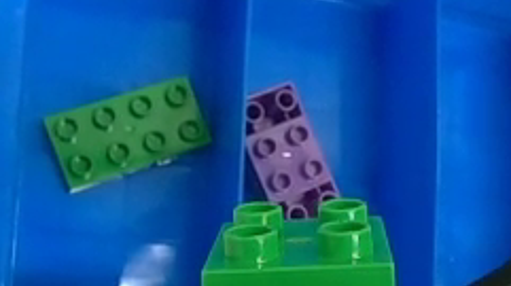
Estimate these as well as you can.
Which side of the blue tray at 484,70 would you tap to send it away from the middle of the picture, right or left?
Answer: Left.
Hit the blue tray at 484,70 sideways toward the farthest side edge of the frame. Which way is that, left or right?
Answer: Left.
